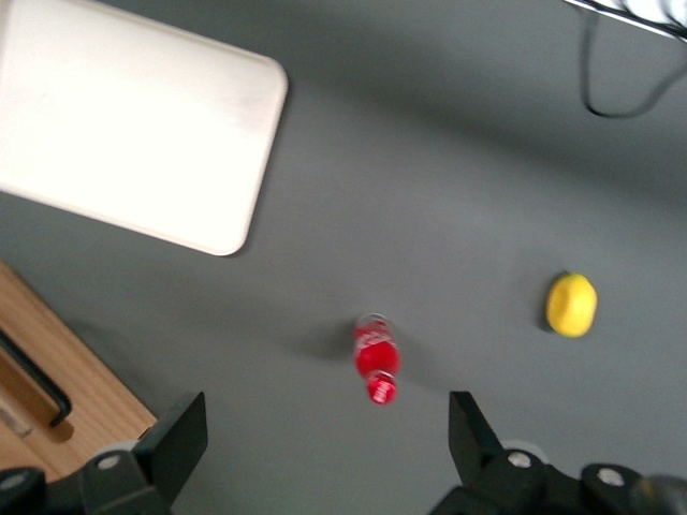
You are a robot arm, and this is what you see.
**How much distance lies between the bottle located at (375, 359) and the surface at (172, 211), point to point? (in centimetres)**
Roughly 34.3 cm.

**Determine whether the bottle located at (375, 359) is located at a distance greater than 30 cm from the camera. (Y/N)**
Y

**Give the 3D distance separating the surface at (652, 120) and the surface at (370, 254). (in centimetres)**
approx 41.7 cm

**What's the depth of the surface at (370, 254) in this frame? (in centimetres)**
Maybe 57.8 cm.

